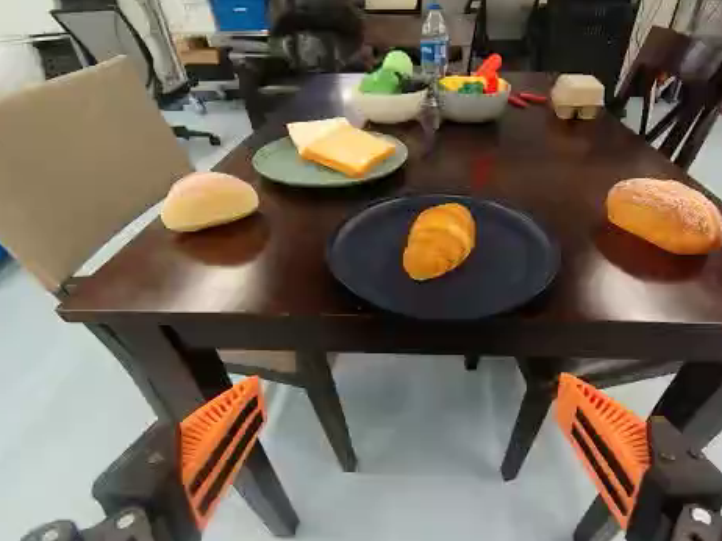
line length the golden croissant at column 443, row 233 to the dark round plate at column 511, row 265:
8.0 cm
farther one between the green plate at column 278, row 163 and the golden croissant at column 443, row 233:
the green plate
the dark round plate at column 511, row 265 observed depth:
38.7 cm
